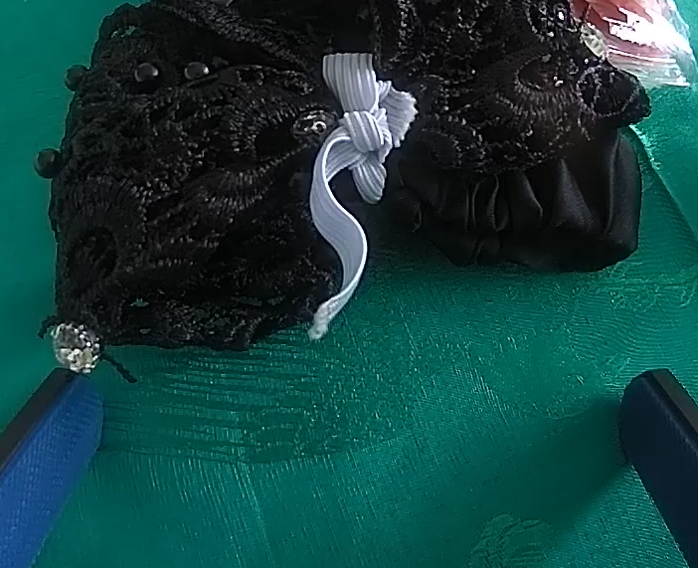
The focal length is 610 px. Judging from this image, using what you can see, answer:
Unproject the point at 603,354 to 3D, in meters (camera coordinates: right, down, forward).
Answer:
(0.052, 0.016, 0.118)

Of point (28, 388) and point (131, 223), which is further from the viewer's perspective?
point (28, 388)

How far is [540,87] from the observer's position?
0.097 m

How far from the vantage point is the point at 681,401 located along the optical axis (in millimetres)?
91

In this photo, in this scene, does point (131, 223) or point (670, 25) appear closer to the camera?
point (131, 223)

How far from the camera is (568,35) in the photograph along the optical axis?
0.100 metres

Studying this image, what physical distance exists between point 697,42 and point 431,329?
0.438 ft

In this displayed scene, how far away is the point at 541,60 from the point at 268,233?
55mm

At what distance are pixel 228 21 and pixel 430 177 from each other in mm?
47

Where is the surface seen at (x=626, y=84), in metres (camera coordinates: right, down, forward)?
(0.053, -0.037, 0.103)

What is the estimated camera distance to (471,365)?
0.120 metres

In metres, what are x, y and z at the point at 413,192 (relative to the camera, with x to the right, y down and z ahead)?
(0.011, -0.016, 0.105)

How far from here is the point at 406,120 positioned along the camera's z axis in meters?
0.094

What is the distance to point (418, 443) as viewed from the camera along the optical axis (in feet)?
0.374

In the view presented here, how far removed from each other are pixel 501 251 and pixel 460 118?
3.1 centimetres

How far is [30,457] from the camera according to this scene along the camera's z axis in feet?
0.279

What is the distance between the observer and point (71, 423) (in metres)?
0.100

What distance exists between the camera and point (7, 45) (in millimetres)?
173

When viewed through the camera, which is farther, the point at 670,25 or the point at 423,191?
the point at 670,25

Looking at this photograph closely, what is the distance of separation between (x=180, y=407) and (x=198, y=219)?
46 mm

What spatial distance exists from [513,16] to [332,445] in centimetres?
8.5
